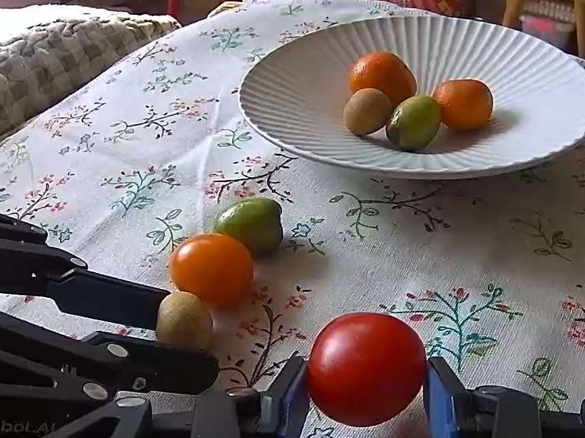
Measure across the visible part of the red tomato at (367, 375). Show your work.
Real span ≈ 3.1 cm
Edge pixels: (367, 312), (367, 426)
Span in the image = 426 - 312 = 114 px
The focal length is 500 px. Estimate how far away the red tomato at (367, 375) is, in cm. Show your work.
Depth = focal length · real span / span in the image = 500 · 3.1 / 114 = 13.6 cm
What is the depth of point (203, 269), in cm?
19.8
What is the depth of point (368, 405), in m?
0.127
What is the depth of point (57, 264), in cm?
16.3
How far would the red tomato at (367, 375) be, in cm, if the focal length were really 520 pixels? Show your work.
Depth = focal length · real span / span in the image = 520 · 3.1 / 114 = 14.1 cm
